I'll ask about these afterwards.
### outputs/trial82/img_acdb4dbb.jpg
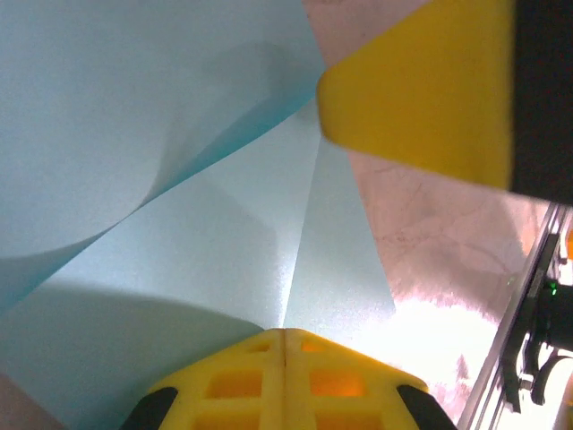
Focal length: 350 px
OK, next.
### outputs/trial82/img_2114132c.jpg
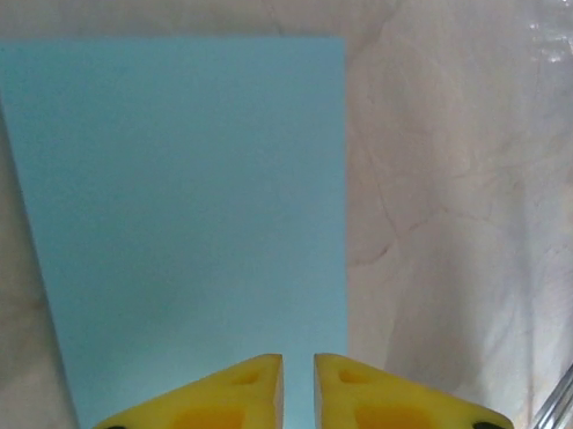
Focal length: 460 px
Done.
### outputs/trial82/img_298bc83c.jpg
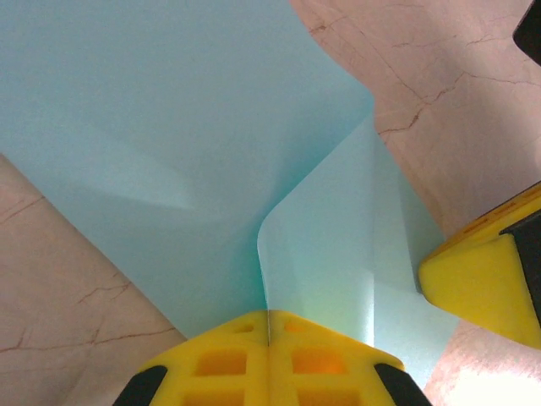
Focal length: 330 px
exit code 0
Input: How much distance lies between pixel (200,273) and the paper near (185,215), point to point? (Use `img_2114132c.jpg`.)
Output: 17 mm
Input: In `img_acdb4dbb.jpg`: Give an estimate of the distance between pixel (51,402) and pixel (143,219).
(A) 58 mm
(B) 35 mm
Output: B
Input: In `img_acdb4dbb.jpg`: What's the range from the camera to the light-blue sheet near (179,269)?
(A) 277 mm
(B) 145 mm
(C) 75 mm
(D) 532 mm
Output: C
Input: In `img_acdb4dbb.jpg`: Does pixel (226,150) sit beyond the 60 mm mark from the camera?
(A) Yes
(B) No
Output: A
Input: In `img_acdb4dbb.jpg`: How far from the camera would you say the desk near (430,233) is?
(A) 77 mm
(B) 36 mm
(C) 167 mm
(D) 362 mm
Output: C
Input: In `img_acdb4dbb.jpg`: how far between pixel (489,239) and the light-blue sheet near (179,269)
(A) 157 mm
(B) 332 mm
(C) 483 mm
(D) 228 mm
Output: D
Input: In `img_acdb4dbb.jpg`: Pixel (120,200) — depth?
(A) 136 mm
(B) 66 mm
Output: B
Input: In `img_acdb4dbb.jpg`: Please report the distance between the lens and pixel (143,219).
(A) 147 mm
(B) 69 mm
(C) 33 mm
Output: B
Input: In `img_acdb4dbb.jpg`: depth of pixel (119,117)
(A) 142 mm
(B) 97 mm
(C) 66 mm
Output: C
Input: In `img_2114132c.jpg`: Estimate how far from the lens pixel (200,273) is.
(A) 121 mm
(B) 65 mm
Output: A
